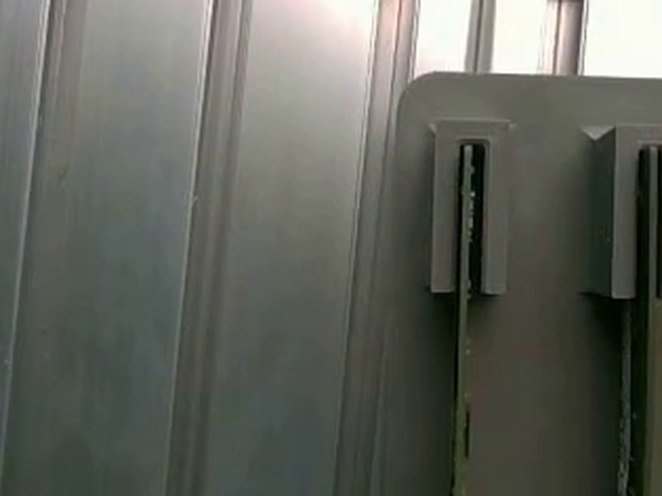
What's the z-distance of pixel (410, 444) from the camera? 19.0 centimeters
What's the z-distance of pixel (99, 5) from the camera? 20.6 centimeters
What's the z-distance of pixel (171, 438) from the camera? 20.3 centimeters
What's the z-distance of pixel (97, 490) from the camera? 20.4 centimeters
What's the z-distance of pixel (578, 326) from the camera? 18.2 centimeters
What's the z-distance of pixel (343, 7) from the camera? 19.9 centimeters
Can you measure pixel (99, 5) to pixel (410, 444)? 12.9 centimeters
